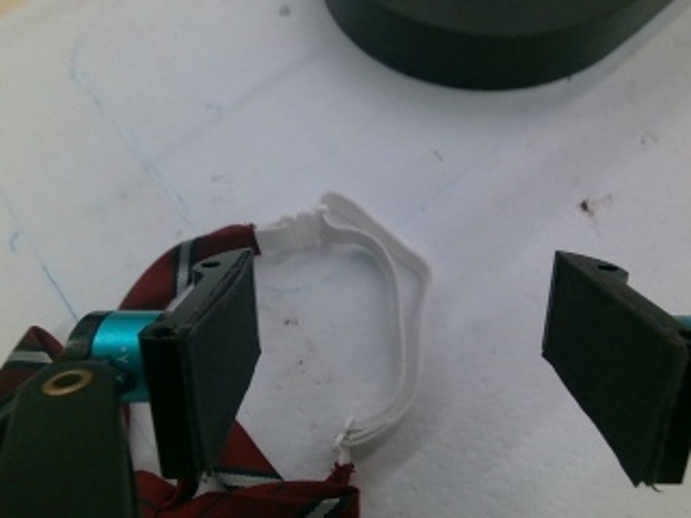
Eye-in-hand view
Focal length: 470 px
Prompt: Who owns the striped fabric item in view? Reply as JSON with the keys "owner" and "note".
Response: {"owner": null, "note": "The photo can't show who owns it."}

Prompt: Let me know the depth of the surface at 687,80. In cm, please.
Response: 18.4 centimeters

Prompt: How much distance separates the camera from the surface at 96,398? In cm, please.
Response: 6.2 centimeters

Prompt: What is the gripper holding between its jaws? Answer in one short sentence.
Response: The gripper isn't holding anything between its open jaws.

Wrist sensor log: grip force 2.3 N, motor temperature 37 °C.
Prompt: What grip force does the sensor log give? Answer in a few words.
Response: 2.3 N

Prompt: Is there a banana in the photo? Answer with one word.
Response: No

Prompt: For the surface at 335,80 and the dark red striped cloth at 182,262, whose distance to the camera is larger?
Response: the surface at 335,80

